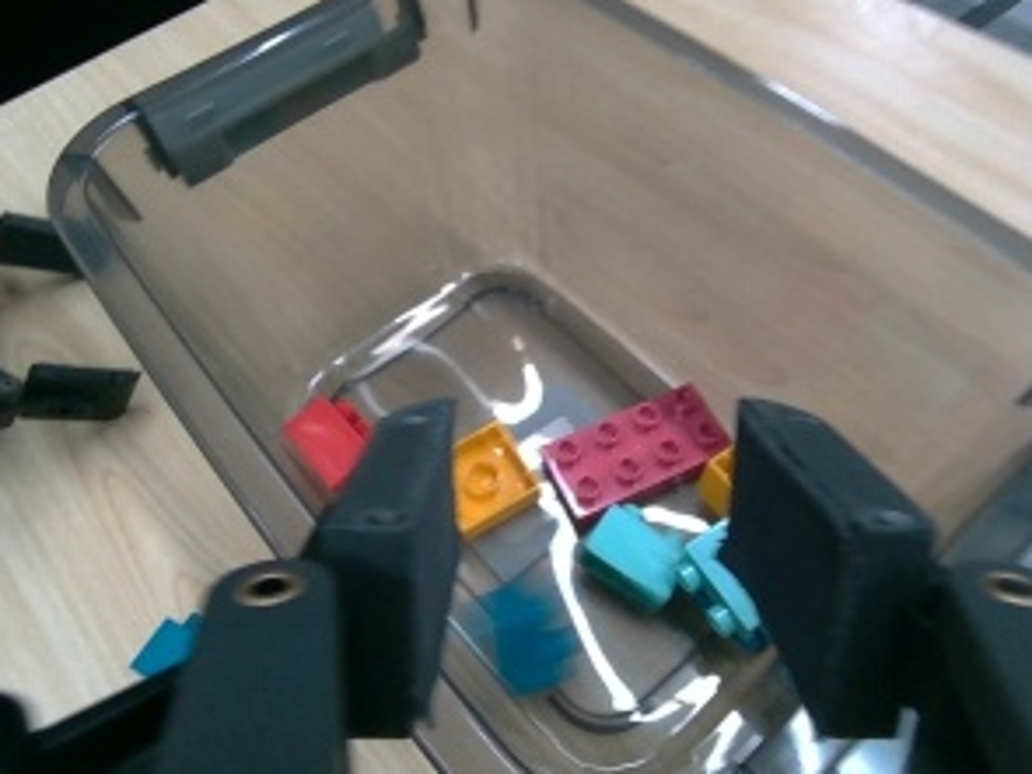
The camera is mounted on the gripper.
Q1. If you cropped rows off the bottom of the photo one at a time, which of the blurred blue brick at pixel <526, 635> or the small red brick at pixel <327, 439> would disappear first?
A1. the blurred blue brick

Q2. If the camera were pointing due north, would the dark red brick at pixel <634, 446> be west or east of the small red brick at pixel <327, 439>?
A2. east

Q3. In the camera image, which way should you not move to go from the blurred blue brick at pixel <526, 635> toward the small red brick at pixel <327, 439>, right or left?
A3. right

